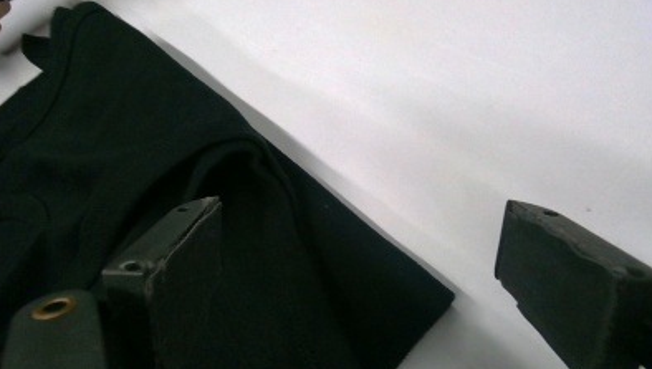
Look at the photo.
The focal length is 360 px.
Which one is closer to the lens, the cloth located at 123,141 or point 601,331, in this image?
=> point 601,331
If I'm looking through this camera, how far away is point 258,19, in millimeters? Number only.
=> 251
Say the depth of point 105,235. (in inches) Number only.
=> 6.1
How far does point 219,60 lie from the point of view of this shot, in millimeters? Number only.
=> 242
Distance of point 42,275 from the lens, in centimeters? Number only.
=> 18.4
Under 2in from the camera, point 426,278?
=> no
